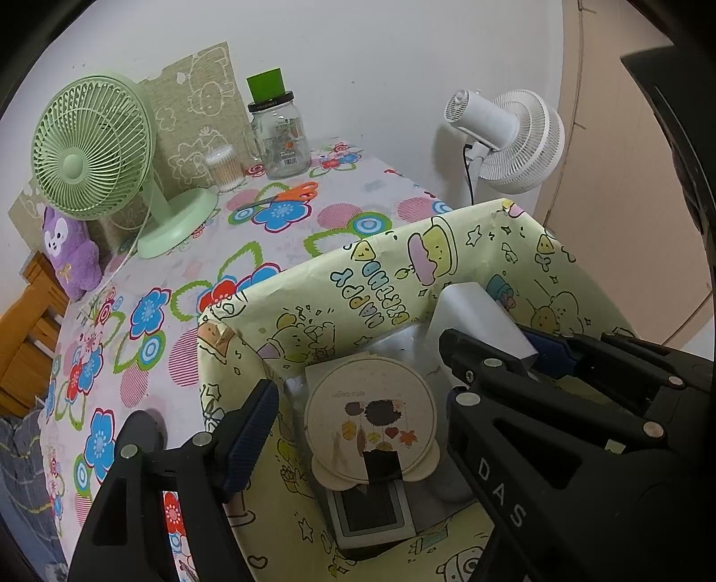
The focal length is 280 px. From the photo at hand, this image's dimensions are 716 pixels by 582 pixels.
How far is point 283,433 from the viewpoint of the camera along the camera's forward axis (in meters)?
0.143

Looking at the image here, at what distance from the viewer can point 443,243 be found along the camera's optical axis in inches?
5.92

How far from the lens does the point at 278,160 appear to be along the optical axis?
0.371 meters

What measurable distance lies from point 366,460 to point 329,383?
0.159ft

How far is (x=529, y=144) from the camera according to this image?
1.388ft

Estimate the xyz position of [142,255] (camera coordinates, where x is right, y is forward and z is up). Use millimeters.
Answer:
(-364, 345, 96)

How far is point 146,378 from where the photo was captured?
218 mm

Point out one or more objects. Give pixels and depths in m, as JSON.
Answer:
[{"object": "white charger", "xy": [475, 313], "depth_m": 0.125}, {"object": "box", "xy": [313, 287], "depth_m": 0.135}, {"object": "round disc", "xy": [371, 421], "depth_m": 0.140}]

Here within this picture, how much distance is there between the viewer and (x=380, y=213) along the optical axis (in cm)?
31.0

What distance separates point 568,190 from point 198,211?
47.55 inches

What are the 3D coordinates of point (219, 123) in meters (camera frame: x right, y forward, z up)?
(-0.267, 0.377, 0.358)

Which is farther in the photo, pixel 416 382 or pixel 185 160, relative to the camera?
pixel 185 160

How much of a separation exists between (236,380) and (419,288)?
119 mm

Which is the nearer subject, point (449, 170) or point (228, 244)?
point (228, 244)

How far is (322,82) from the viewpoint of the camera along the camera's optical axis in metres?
0.402

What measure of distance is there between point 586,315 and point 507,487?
123mm

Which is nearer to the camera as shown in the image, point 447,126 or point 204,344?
point 204,344

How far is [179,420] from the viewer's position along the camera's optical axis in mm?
191
